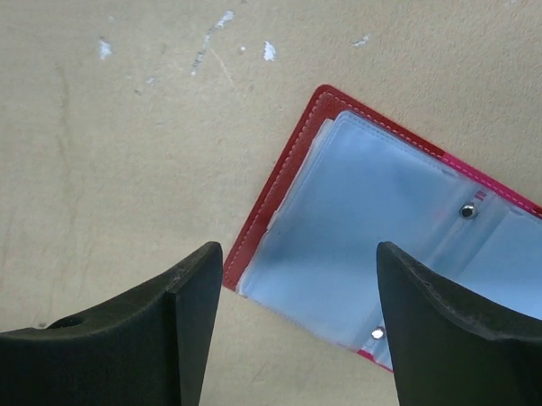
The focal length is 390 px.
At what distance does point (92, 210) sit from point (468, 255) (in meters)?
0.18

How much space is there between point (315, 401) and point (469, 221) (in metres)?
0.13

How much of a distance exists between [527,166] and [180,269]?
0.461ft

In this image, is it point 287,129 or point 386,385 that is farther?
point 386,385

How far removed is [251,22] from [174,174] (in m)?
0.07

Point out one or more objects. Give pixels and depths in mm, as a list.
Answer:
- holder (383,222): 169 mm

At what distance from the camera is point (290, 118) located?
16.5 cm

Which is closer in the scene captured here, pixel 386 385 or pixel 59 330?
pixel 59 330

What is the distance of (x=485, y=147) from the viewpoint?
153mm

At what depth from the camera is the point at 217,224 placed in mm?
187

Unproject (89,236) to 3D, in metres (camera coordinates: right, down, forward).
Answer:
(-0.090, 0.017, 0.202)

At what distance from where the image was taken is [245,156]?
17.4cm

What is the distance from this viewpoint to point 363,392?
20.0 cm

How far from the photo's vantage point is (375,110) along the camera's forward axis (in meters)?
0.16

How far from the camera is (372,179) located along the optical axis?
165 millimetres

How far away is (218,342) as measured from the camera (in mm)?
208

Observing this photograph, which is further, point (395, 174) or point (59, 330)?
point (395, 174)

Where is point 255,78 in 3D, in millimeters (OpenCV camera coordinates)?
(-6, -51, 163)
